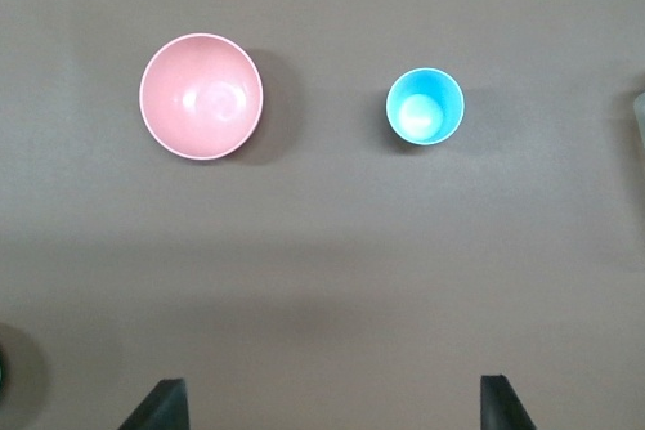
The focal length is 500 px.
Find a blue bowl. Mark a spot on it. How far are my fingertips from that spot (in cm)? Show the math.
Where the fingertips would meet: at (335, 383), depth: about 16.4 cm
Blue bowl: at (424, 103), depth: about 56.6 cm
Forward = object depth - fingertip depth = 56.6 - 16.4 = 40.2 cm
Right of the fingertips: about 7.4 cm
Down from the fingertips: about -17.1 cm
Total distance = sqrt(forward^2 + right^2 + down^2) = sqrt(40.2^2 + 7.4^2 + (-17.1)^2) = 44.3 cm
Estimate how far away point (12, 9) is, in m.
0.590
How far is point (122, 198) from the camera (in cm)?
59.1
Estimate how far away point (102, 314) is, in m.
0.597
